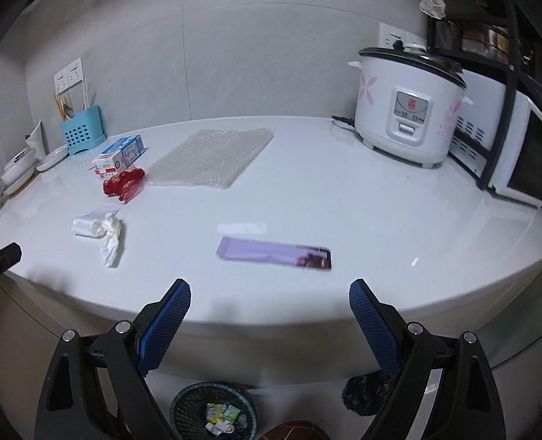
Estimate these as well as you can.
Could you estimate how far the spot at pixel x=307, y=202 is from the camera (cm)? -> That's 25.9 centimeters.
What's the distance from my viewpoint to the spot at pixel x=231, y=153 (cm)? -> About 36.2 centimeters from the camera.
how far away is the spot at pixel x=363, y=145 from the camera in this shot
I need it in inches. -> Maybe 16.4 inches.
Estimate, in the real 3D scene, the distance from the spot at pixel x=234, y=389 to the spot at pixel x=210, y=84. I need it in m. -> Looks like 0.890 meters.
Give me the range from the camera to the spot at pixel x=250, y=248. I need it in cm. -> It's about 20.5 centimeters away.
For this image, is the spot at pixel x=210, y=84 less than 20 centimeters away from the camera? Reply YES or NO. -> NO.
